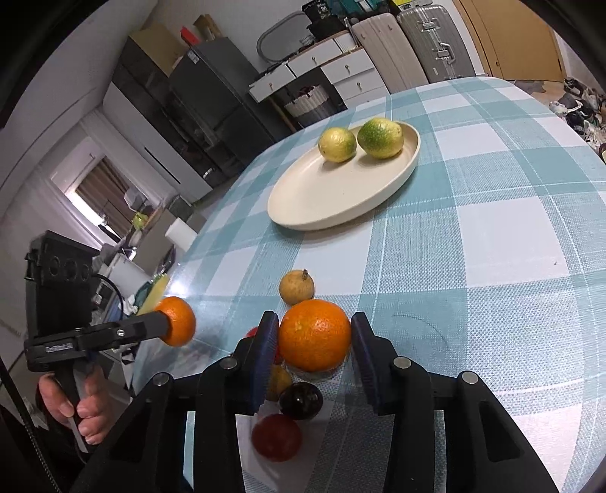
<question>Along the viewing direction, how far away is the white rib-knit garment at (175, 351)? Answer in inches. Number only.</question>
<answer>No white rib-knit garment visible</answer>
<question>Point to a red fruit, then give the depth in inches.</question>
<answer>(277, 436), 4.2 inches</answer>
<question>Locate a dark plum-like fruit with one point.</question>
<answer>(301, 400)</answer>
<question>Going by depth from the camera, is the spot at pixel (345, 85) the nearer one relative to the spot at pixel (240, 251)? Return a boolean.</question>
<answer>False</answer>
<question>Give the pixel coordinates of a yellow fruit.</question>
<answer>(278, 381)</answer>
